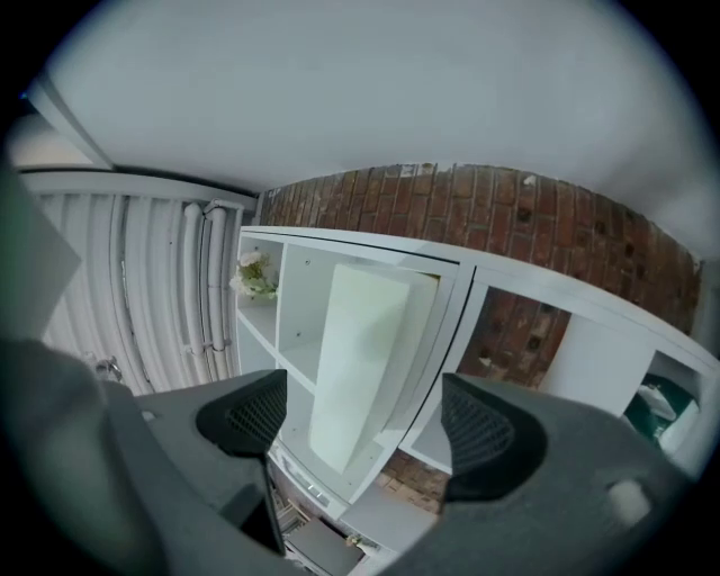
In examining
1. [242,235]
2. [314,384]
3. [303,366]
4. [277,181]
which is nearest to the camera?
[314,384]

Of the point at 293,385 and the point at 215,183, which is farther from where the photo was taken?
the point at 215,183

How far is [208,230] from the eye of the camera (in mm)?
910

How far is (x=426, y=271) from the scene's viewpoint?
0.186 meters

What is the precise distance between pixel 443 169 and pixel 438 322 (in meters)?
0.498

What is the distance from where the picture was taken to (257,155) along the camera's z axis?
555mm

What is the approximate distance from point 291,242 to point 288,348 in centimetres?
26.3

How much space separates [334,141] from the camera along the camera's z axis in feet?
1.444

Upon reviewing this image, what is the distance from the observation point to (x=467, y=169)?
0.395m

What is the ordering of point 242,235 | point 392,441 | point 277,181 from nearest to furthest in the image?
point 392,441 → point 242,235 → point 277,181

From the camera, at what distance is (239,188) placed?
1.033m

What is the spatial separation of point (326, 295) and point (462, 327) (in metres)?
0.363

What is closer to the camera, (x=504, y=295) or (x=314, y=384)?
(x=314, y=384)

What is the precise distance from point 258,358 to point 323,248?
67.8 cm

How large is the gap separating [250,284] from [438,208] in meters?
0.606

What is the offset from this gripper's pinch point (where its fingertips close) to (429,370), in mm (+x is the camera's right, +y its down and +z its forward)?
(90, 52, 80)

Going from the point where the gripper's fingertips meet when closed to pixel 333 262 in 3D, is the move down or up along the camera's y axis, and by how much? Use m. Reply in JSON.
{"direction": "up", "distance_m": 0.113}

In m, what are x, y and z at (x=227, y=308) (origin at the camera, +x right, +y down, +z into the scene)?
(-0.997, 0.180, 1.086)

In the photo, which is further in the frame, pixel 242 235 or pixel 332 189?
pixel 332 189

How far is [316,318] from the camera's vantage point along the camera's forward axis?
18.07 inches

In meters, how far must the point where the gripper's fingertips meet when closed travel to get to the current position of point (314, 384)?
0.271

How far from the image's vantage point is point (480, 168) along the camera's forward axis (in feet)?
1.223

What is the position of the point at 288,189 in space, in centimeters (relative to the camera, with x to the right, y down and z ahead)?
(-42.8, -56.6, 89.3)

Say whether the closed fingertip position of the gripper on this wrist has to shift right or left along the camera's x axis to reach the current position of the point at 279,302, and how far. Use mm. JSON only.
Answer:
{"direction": "left", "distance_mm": 175}

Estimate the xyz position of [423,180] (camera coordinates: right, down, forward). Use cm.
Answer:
(19.8, -33.0, 47.2)

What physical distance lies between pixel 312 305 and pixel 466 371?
1.570ft

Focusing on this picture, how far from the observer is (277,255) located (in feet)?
1.865
